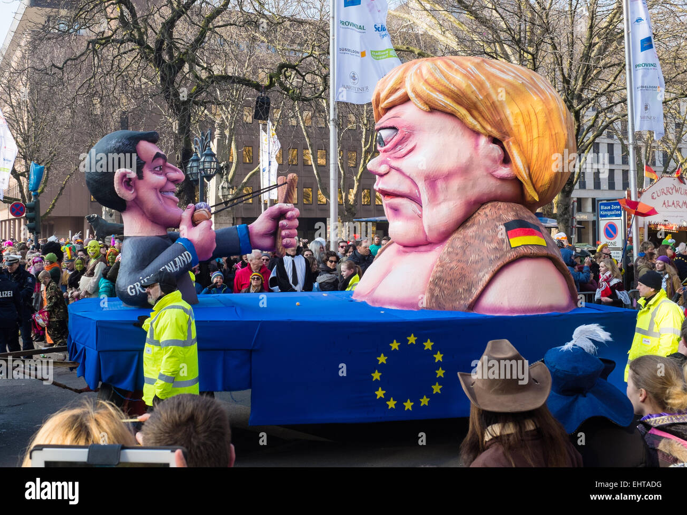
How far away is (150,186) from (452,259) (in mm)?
2949

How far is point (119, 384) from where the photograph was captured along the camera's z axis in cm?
524

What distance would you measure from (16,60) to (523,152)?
77.1ft

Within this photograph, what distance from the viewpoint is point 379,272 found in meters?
7.02

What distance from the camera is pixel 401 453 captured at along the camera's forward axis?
5.78 metres

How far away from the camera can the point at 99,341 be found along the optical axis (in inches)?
204

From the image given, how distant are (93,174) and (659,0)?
1415 centimetres

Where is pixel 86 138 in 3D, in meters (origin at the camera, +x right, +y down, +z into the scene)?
(-9.85, -4.55, 24.89)

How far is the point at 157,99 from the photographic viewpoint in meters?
15.4

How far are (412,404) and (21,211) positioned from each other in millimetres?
13464

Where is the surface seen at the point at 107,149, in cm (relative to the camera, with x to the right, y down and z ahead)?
(-224, -102, 616)

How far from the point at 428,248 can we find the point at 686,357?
277cm

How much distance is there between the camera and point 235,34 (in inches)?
715

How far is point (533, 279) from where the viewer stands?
5.74 m

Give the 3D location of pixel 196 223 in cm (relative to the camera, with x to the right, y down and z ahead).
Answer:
(-142, -33, 626)

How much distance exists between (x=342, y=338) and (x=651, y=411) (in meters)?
2.77

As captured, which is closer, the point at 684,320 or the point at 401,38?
the point at 684,320

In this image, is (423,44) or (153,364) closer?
(153,364)

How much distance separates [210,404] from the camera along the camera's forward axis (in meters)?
2.04

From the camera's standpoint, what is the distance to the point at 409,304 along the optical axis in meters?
6.22

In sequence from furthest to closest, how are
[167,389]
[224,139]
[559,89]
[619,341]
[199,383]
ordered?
1. [224,139]
2. [559,89]
3. [619,341]
4. [199,383]
5. [167,389]

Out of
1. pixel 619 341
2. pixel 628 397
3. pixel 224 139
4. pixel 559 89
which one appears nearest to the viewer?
pixel 628 397
